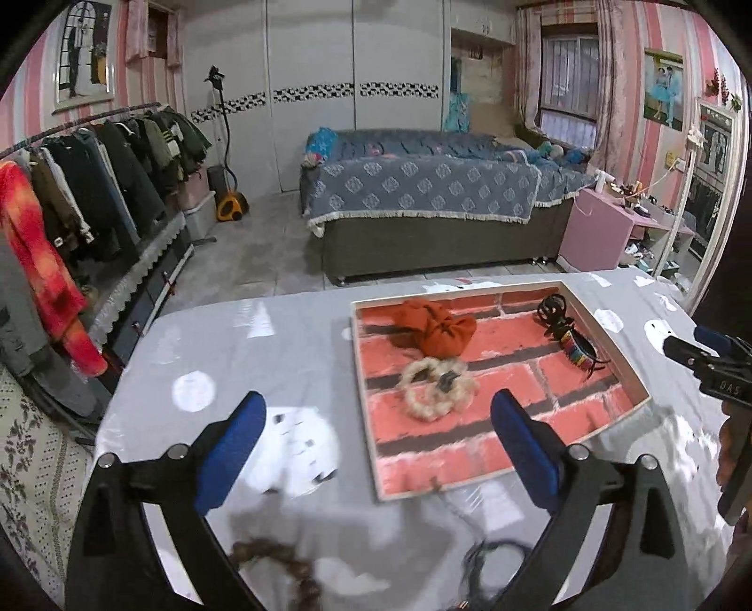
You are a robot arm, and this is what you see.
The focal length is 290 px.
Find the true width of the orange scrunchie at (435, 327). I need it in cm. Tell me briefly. I'd say 9.2 cm.
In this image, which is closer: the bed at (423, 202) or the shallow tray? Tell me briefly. Looks like the shallow tray.
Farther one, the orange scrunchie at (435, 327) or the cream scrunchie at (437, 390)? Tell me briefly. the orange scrunchie
